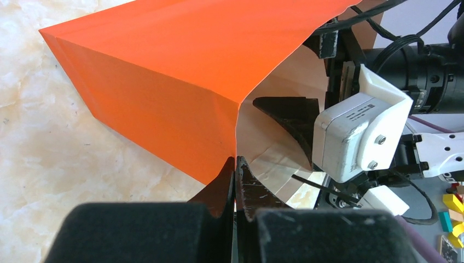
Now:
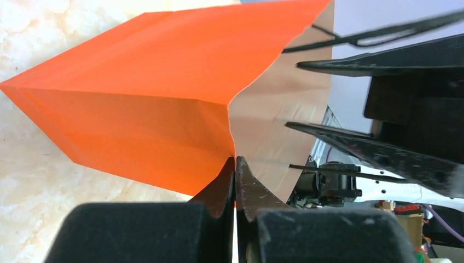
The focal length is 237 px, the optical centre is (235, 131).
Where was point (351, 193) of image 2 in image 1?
[415, 168]
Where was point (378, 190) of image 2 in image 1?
[452, 159]
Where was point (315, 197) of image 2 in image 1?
[373, 179]
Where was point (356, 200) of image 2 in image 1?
[426, 175]
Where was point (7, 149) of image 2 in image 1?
[53, 141]
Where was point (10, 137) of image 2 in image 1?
[55, 129]
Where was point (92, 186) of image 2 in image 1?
[132, 174]
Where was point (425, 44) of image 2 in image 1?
out of view
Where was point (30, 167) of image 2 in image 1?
[74, 157]
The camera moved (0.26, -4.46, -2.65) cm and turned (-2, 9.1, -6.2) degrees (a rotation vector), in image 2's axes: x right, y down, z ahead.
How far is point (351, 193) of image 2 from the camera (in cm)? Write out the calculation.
Same point in image 1: (415, 168)
Lens distortion: small
With the camera's turn undone = (415, 168) rotated by (2, -9.1, 6.2) degrees = (357, 172)
Disparity in y = 172 - 193 = -21 px
Pixels from centre = 172 - 131 = 41 px
Depth = (focal length · move down - pixels from centre · move ahead) / disparity = (237 · (-4.46) - 41 · (-2.65)) / (-21) = (-1057.02 - (-108.65)) / (-21) = -948.37 / (-21) = 45.2 cm
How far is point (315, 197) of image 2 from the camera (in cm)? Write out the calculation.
Same point in image 1: (373, 179)
Lens distortion: small
With the camera's turn undone = (373, 179) rotated by (2, -9.1, 6.2) degrees = (321, 179)
Disparity in y = 179 - 197 = -18 px
Pixels from centre = 179 - 131 = 48 px
Depth = (focal length · move down - pixels from centre · move ahead) / disparity = (237 · (-4.46) - 48 · (-2.65)) / (-18) = (-1057.02 - (-127.2)) / (-18) = -929.82 / (-18) = 51.7 cm
